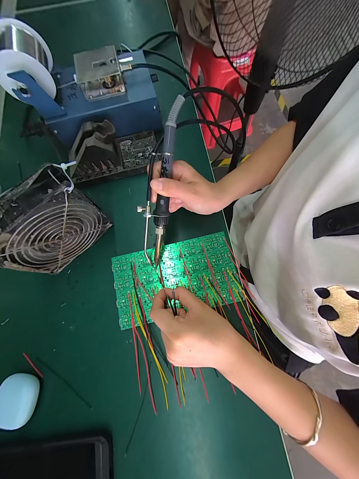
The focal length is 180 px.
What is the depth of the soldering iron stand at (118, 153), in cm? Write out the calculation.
Edges: (69, 154), (156, 141)
True size ≈ 14.6 cm
Size in pixels = √((156 - 69)² + (154 - 141)²) = 88 px
Depth = focal length × true size / size in pixels = 180 × 14.6 / 88 = 29.9 cm
